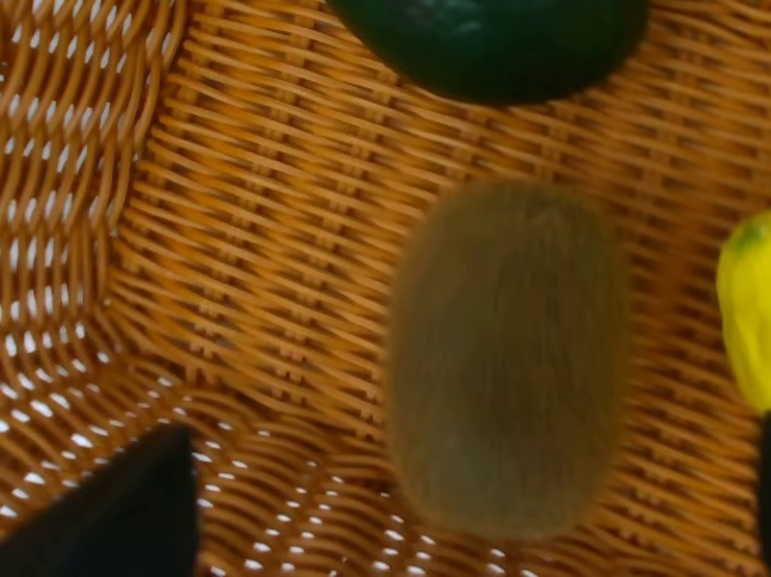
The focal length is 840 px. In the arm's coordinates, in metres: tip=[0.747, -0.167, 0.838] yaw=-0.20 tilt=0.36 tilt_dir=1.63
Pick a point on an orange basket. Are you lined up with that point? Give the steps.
Orange basket: at (219, 171)
Where the gripper would land: (500, 343)
Offset right in the image ≈ -0.078 m
Offset up in the image ≈ 0.046 m
Image right, in the arm's axes = (cos(yaw), sin(yaw)) = (cos(-0.20), sin(-0.20)) = (0.980, -0.199)
Image up, in the arm's axes = (-sin(yaw), cos(yaw)) = (0.199, 0.980)
Move = offset right × image right + offset up × image up = -0.078 × (0.980, -0.199) + 0.046 × (0.199, 0.980) = (-0.067, 0.061) m
Target = tip + move = (0.747, -0.167) + (-0.067, 0.061) = (0.680, -0.106) m
Length of the move = √((-0.067)² + 0.061²) = 0.091 m
Lined up (within 0.02 m)? 0.091 ≥ 0.02, so no
